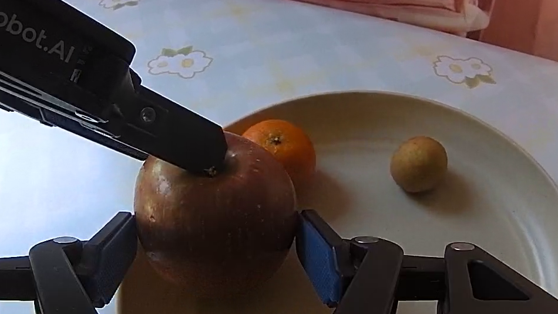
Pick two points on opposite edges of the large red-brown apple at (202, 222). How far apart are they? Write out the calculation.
Real span ≈ 5.1 cm
Edge pixels: (140, 242), (294, 193)
Span in the image = √((294 - 140)² + (242 - 193)²) = 162 px
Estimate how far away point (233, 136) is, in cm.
14.4
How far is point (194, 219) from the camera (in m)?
0.13
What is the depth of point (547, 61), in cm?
26.7
